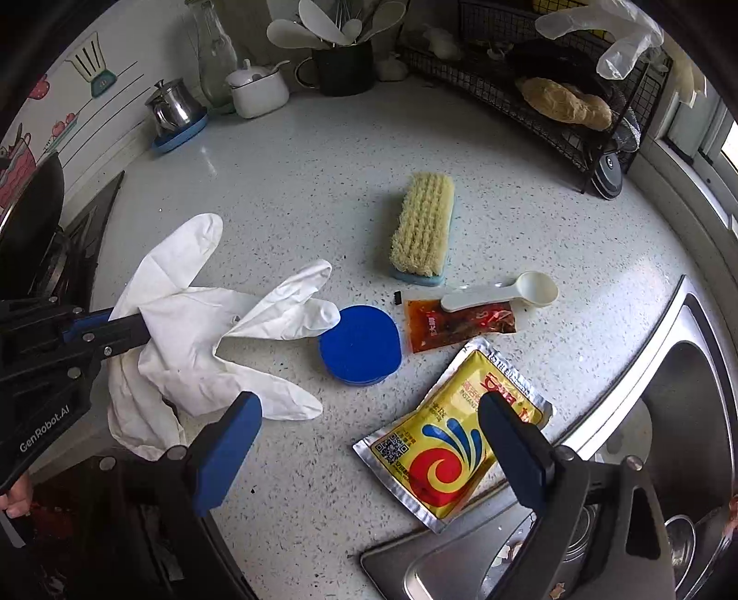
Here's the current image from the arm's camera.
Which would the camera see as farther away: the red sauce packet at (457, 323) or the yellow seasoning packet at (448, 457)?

the red sauce packet

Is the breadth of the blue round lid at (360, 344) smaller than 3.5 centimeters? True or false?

false

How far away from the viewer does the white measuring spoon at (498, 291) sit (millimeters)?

168 millimeters

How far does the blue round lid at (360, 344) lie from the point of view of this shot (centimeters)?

15.2 centimeters

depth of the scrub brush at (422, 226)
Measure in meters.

0.174 meters

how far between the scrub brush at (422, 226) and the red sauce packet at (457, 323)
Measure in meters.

0.066 meters

